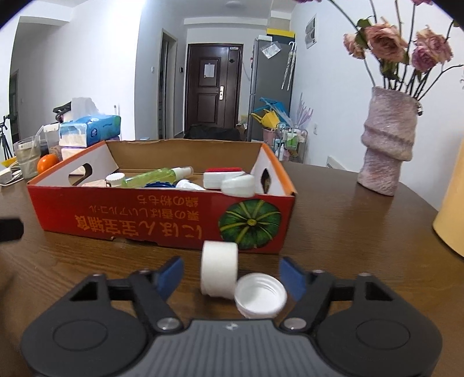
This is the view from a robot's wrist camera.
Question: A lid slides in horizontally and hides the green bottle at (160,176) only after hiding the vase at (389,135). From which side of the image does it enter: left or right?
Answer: right

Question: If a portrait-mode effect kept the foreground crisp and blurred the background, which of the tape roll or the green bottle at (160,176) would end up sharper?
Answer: the tape roll

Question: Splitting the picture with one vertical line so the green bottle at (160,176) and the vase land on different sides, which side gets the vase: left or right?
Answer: right

